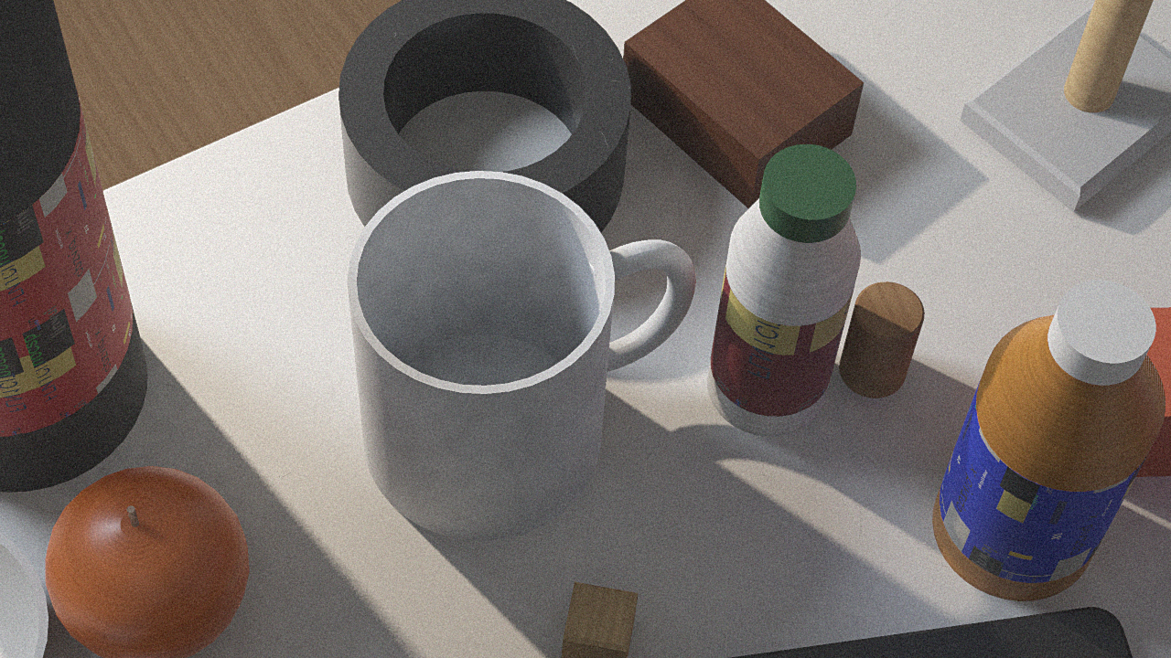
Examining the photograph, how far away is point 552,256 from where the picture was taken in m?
0.75

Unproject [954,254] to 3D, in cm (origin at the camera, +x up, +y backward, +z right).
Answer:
(2.9, -83.6, 14.3)

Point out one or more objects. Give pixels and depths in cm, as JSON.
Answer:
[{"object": "bottle", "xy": [1051, 444], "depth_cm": 67.5}, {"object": "block", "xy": [598, 622], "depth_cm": 72.4}]

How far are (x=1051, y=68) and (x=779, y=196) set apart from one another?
226mm

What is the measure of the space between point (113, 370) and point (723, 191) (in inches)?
9.81

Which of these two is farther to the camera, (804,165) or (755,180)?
(755,180)

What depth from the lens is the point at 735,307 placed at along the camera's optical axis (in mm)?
735

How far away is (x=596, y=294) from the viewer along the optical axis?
0.73 meters

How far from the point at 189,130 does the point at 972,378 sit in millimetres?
1339

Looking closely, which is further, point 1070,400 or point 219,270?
point 219,270

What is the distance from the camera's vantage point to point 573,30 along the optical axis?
0.83 meters

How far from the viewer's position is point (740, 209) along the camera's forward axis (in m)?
0.84

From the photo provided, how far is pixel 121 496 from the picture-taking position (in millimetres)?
700

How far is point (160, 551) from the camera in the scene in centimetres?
69.0

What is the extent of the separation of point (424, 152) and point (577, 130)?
8.0 centimetres

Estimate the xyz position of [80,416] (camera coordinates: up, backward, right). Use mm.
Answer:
(-30, -743, -173)

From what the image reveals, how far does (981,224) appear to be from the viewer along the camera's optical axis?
33.24 inches

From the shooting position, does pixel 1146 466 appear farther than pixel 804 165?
Yes
